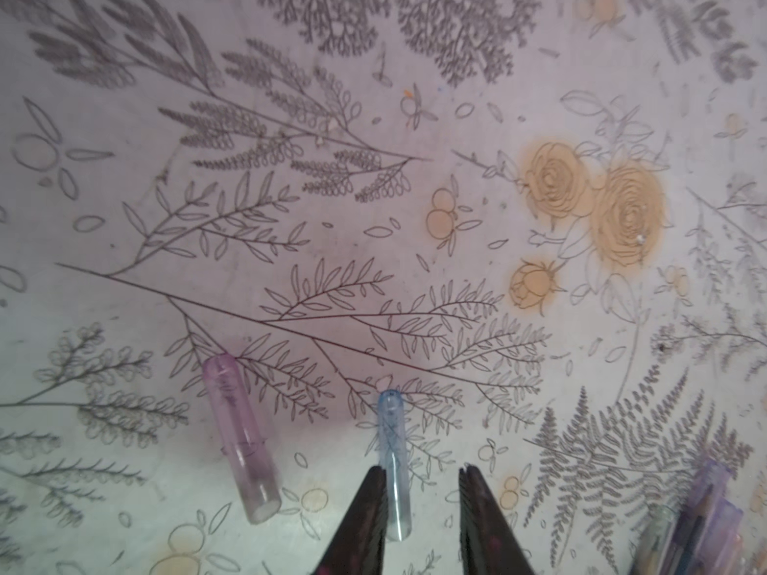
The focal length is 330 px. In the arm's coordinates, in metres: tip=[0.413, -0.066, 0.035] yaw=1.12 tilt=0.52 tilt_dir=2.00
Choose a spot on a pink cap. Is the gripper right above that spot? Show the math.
Pink cap: at (238, 434)
Spot straight below the gripper: (405, 438)
Error right in the picture ≈ -0.051 m
Error up in the picture ≈ 0.012 m
Picture right, in the arm's axes = (cos(yaw), sin(yaw)) = (cos(1.12), sin(1.12)) = (0.436, 0.900)
Picture up, in the arm's axes = (-sin(yaw), cos(yaw)) = (-0.900, 0.436)
Move = error right · picture right + error up · picture up = -0.051 · (0.436, 0.900) + 0.012 · (-0.900, 0.436) = (-0.033, -0.041) m
Goal = tip + move = (0.413, -0.066) + (-0.033, -0.041) = (0.380, -0.107) m
Length of the move = √((-0.033)² + (-0.041)²) = 0.053 m
Lined up (within 0.02 m)? 0.053 ≥ 0.02, so no
